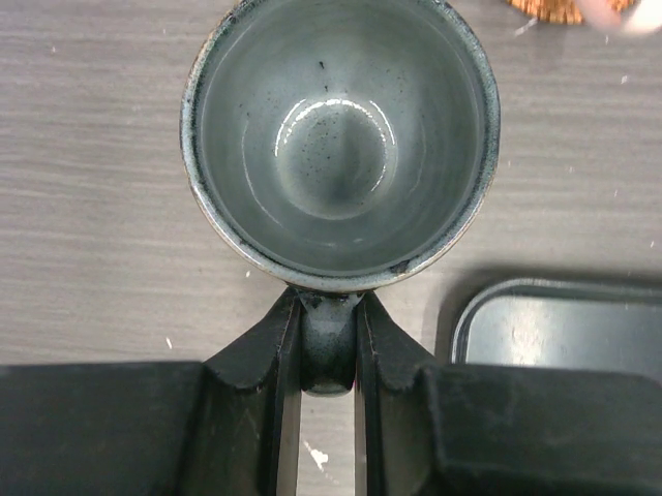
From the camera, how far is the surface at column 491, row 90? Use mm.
approximately 100 mm
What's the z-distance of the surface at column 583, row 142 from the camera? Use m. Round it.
approximately 0.23 m
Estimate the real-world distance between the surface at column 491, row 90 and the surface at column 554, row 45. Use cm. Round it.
approximately 17 cm
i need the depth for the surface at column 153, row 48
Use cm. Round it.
approximately 24 cm
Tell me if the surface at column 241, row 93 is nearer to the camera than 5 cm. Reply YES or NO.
NO
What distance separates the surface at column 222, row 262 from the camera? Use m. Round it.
approximately 0.25 m
